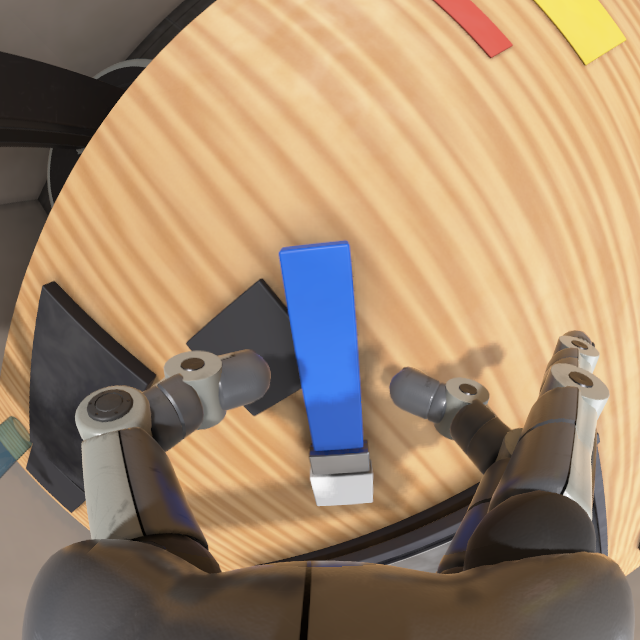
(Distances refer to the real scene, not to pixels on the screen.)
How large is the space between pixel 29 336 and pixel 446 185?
48.7 cm

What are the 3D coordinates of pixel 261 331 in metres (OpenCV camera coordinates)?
(-0.045, 0.009, 0.238)

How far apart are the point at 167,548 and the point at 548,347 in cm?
30.3

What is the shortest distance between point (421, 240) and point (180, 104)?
0.213m

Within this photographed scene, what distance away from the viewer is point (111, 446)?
7.2 centimetres

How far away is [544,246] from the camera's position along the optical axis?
20.3 cm

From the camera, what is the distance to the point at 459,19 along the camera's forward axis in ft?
0.465

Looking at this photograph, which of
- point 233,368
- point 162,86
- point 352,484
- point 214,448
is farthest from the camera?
point 214,448

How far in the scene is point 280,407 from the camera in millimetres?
275

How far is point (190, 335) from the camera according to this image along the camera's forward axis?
25.7 centimetres

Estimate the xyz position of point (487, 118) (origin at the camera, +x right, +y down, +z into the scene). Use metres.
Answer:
(0.122, -0.147, 0.174)

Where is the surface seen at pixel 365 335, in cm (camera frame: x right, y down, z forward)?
(3.5, 1.2, 24.3)

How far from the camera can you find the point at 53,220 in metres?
0.227

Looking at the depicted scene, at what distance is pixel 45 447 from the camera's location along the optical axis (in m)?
0.338

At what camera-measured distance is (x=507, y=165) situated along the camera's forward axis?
0.607 ft

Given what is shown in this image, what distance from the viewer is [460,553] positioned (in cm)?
5.8

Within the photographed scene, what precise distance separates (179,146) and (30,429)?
0.487 m

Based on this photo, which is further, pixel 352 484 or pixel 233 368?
pixel 352 484

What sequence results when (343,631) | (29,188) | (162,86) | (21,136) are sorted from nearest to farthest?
(343,631) < (162,86) < (21,136) < (29,188)

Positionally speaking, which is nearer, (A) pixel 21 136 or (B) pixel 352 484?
(B) pixel 352 484

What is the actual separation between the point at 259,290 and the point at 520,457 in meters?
0.200

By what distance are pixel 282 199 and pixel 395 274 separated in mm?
98

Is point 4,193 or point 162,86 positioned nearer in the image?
point 162,86
